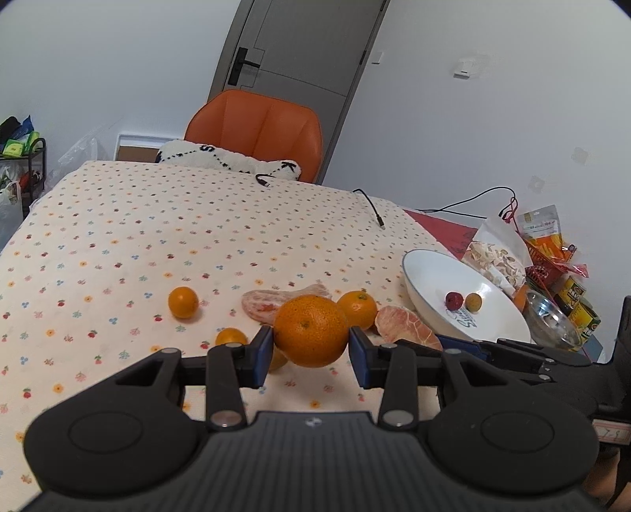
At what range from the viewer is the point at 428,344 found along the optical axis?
0.647 ft

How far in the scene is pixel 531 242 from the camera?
2.393 ft

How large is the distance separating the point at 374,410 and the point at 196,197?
0.368m

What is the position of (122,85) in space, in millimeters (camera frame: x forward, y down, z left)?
(1149, -988, 1061)

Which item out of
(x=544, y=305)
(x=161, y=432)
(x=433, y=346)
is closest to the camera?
(x=161, y=432)

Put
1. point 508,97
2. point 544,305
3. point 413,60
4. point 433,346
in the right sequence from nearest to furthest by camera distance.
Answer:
point 433,346 < point 544,305 < point 508,97 < point 413,60

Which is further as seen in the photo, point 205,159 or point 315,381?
point 205,159

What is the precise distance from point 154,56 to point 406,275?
5.624 feet

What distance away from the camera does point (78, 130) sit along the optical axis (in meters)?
1.156

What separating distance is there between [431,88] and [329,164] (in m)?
0.942

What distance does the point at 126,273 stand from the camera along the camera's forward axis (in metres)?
0.232

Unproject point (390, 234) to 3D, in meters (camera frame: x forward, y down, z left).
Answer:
(0.533, -0.052, -0.143)

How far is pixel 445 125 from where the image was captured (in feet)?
3.632

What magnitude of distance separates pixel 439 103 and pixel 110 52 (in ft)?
5.743

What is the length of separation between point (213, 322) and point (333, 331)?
12.1cm

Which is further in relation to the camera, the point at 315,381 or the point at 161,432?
the point at 315,381

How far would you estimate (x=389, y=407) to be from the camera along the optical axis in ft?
0.214

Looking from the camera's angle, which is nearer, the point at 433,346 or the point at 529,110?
the point at 433,346

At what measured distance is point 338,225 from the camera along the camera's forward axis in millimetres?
471

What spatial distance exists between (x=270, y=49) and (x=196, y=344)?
174.9 cm

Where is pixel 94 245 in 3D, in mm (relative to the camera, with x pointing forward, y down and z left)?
(242, -18, 226)

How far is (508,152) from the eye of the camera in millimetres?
848

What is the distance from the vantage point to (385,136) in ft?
4.783
